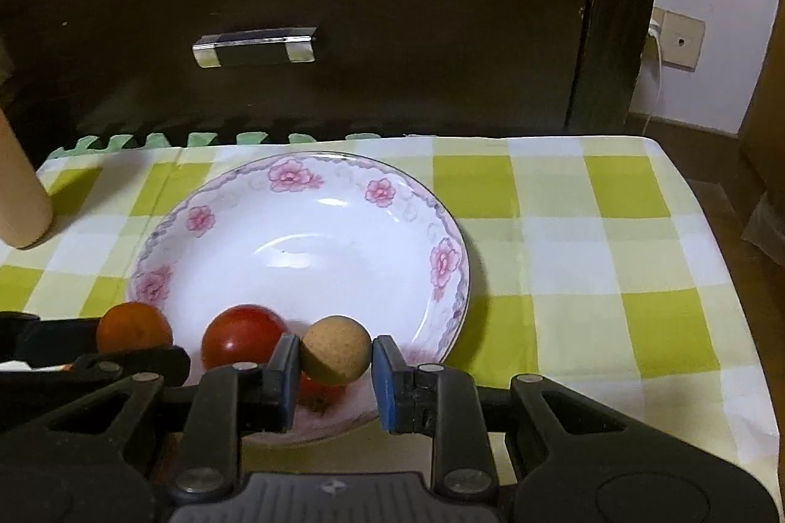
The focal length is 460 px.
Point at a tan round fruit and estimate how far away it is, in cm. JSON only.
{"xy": [337, 351], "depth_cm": 13.3}
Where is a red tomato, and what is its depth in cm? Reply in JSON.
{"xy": [245, 332], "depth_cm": 19.3}
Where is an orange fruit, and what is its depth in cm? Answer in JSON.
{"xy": [130, 327], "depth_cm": 16.6}
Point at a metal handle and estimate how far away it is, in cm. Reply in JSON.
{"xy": [276, 45], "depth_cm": 28.4}
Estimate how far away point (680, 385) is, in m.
0.18
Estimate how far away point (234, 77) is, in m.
0.33
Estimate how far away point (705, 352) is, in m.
0.18
